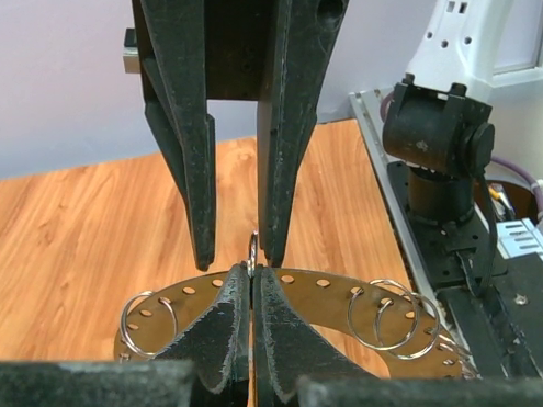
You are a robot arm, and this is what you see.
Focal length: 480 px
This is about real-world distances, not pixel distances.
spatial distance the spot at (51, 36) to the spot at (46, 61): 4.1cm
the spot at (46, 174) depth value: 73.9cm
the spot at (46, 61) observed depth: 70.7cm
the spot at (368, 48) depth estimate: 72.5cm
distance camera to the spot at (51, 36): 68.6cm
